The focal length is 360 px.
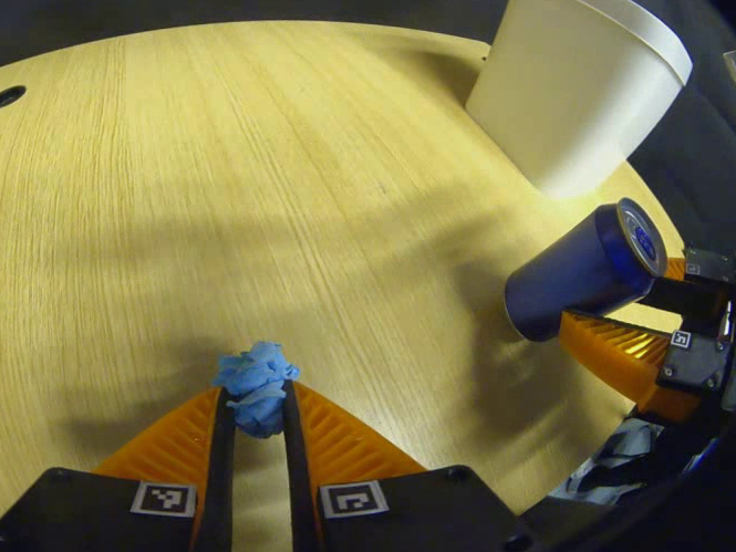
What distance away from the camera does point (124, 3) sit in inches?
8.72

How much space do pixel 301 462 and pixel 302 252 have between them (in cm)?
15.1

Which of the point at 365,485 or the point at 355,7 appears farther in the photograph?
the point at 355,7

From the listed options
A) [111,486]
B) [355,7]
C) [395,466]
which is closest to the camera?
[111,486]

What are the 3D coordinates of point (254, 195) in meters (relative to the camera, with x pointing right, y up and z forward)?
(-0.074, 0.061, 0.219)

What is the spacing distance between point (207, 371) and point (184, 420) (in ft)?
0.238

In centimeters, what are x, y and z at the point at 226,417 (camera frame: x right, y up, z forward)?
(-4.2, -5.4, 10.1)

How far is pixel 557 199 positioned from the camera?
0.347 m

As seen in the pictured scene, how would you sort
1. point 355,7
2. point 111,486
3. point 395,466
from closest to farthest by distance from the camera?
point 111,486 → point 395,466 → point 355,7

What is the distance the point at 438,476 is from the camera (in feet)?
0.241

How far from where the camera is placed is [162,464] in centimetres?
7.0

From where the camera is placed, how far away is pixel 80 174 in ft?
0.583

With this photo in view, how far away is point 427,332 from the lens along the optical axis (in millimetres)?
220

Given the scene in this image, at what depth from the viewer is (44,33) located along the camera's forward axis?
18.6cm

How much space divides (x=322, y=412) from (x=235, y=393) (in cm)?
3.3

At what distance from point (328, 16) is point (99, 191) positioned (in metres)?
0.451

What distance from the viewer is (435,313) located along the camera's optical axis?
227 millimetres

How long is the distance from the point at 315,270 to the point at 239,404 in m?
0.115

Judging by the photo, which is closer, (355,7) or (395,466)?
(395,466)

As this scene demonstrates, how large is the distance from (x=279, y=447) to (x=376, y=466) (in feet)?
0.302

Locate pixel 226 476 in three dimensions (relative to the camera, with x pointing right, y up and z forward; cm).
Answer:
(-3.0, -6.0, 7.2)

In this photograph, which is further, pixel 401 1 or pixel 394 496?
pixel 401 1

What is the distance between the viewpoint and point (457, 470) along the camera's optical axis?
7.5 cm
